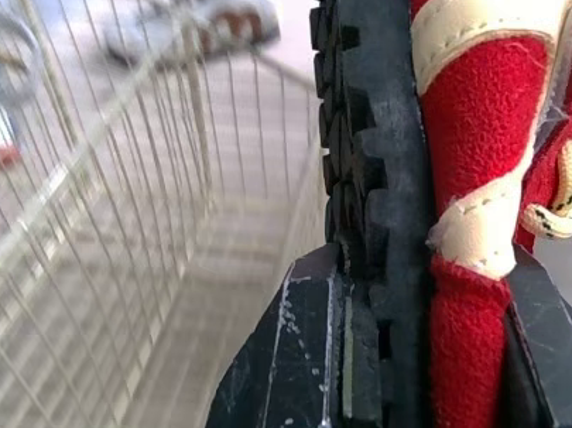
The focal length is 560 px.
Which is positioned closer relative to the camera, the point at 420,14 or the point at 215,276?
the point at 420,14

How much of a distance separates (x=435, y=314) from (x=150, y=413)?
218mm

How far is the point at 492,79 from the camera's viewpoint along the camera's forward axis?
69mm

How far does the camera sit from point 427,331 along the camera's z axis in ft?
0.212

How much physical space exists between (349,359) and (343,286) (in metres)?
0.013

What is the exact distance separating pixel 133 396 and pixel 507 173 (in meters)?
0.235

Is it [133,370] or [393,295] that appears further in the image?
[133,370]

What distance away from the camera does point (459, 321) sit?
0.063 metres

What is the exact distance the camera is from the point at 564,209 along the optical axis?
0.288 ft

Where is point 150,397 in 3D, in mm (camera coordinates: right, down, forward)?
(-61, 83, 260)

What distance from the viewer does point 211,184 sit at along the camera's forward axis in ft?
1.151

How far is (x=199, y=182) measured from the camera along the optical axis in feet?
1.120

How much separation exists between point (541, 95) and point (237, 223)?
280mm

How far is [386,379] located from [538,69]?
0.045m

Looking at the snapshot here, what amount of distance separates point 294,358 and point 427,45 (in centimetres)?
4.6

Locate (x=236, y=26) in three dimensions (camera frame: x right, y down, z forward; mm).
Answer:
(-42, -163, 489)

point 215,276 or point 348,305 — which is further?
point 215,276

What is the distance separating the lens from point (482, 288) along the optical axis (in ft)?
0.208

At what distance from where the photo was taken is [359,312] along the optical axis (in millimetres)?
71

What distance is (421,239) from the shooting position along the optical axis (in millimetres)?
69

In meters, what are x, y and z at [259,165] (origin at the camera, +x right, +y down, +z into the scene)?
(-0.017, -0.033, 0.387)
